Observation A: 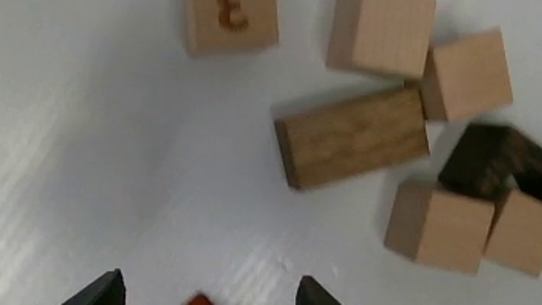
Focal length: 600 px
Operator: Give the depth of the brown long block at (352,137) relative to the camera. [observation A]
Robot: 242 mm.
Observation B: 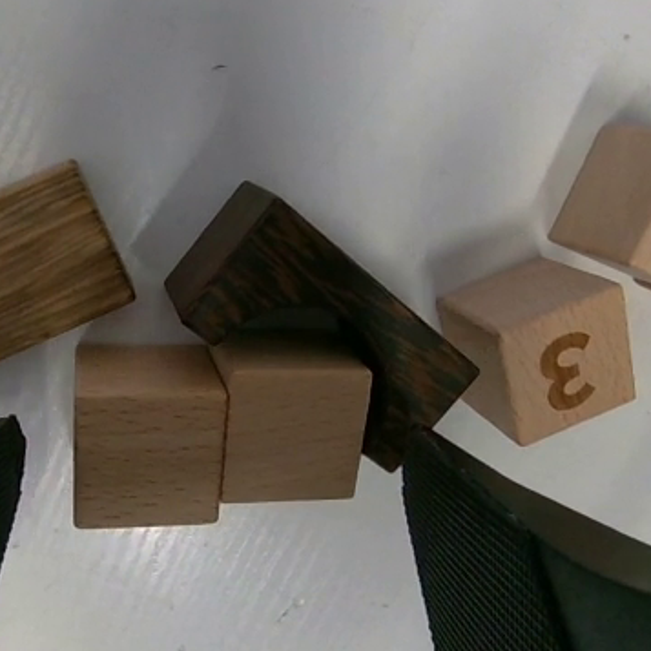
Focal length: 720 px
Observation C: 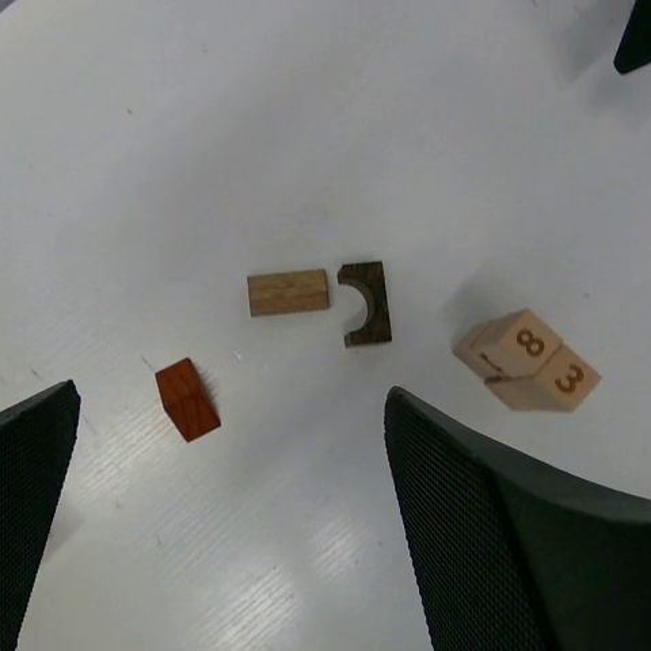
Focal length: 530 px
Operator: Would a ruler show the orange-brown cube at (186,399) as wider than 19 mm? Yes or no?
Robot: Yes.
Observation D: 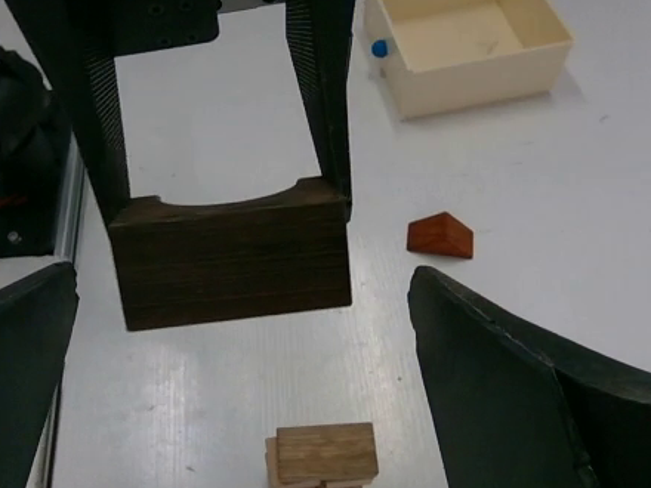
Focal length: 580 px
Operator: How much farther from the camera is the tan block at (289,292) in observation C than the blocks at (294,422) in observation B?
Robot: 256 mm.
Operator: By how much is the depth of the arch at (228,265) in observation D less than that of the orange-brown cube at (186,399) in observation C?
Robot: 231 mm.
